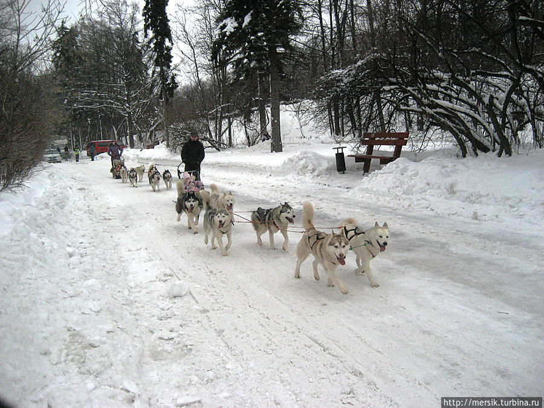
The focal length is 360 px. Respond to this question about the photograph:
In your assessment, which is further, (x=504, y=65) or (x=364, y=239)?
(x=504, y=65)

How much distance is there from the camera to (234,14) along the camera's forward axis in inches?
852

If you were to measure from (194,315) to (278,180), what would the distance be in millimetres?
10499

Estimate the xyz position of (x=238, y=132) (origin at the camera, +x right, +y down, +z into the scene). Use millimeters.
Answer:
(-3254, -6977, 34750)

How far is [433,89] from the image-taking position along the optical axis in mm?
11344

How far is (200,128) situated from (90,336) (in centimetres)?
2688

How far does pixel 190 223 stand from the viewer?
309 inches

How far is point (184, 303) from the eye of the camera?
4398 mm

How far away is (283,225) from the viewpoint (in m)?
6.36

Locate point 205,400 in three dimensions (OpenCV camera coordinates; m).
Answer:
(-0.52, 1.54, 2.81)

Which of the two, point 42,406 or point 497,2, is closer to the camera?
point 42,406

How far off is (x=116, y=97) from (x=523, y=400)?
151 feet

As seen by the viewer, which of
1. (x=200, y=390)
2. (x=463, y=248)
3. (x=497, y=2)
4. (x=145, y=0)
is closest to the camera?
(x=200, y=390)

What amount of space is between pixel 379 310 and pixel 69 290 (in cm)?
370

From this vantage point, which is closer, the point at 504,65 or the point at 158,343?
the point at 158,343

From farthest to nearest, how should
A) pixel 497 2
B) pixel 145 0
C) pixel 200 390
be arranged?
pixel 145 0
pixel 497 2
pixel 200 390

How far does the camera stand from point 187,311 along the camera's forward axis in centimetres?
419

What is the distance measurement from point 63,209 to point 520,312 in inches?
386

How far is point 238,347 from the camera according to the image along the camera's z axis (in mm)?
3480

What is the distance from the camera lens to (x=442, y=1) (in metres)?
9.82

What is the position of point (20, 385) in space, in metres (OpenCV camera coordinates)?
(-1.76, 1.27, 2.52)

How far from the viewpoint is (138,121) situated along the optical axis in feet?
155

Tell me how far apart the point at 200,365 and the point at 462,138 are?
37.6 ft
